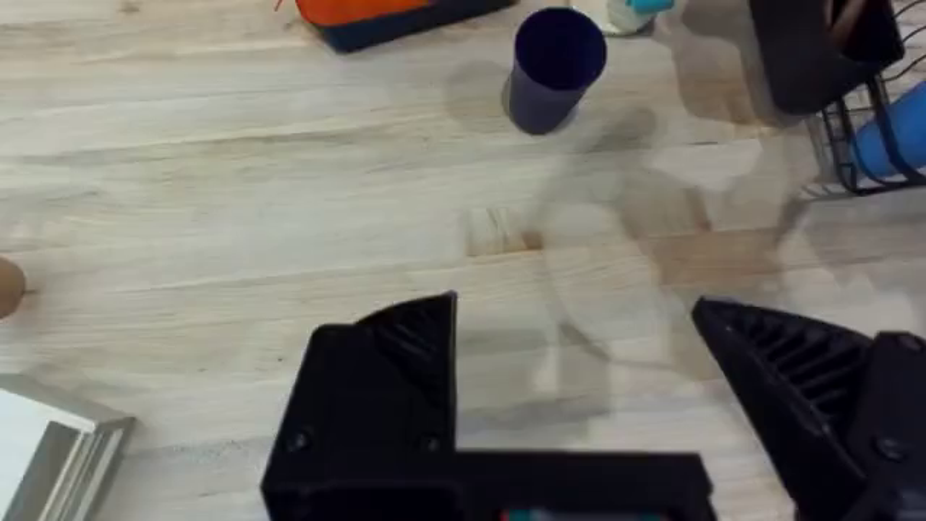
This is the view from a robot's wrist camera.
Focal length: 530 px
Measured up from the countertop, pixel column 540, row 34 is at 0.081 meters.
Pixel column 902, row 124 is 0.094 meters above the countertop.
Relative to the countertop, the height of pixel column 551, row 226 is 0.000 meters.
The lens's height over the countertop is 0.485 meters.
